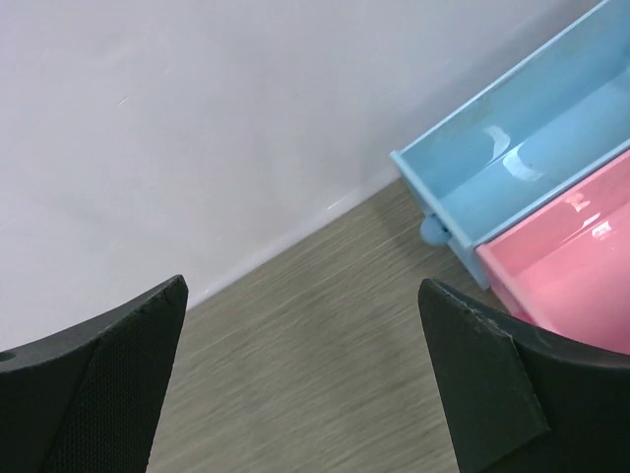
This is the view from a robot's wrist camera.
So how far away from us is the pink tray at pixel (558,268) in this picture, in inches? 9.0
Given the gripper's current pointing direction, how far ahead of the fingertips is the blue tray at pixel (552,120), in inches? 5.7
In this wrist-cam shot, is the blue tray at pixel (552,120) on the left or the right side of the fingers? right
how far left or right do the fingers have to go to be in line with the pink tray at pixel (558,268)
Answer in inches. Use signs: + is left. -5.9
